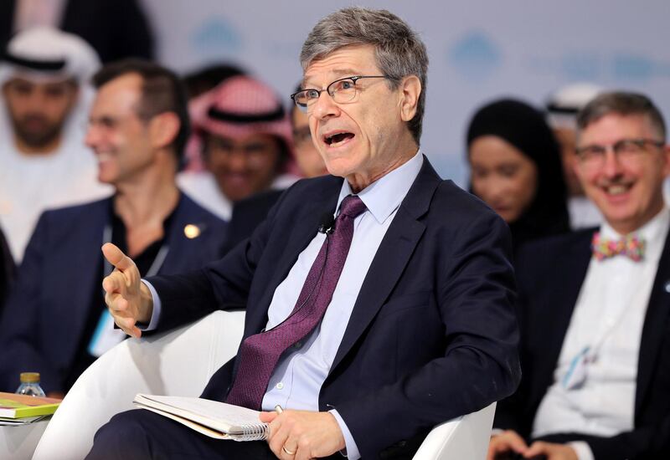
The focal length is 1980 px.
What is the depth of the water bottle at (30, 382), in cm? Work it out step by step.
Edges: (15, 392), (44, 392)
Actual size: about 9.0 cm
Size in the image = 44 - 15 = 29 px
Depth = focal length * actual size / size in the image = 1980 * 9.0 / 29 = 614.5 cm
